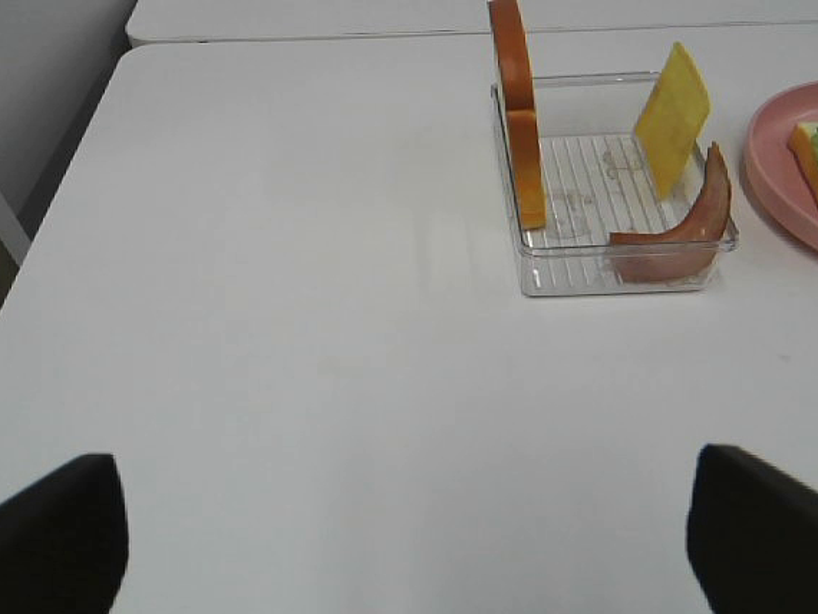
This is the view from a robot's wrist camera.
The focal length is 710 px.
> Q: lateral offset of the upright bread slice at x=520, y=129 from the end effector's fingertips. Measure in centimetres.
It's 7.6 centimetres to the right.
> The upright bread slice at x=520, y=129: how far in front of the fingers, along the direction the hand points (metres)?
Still 0.353 metres.
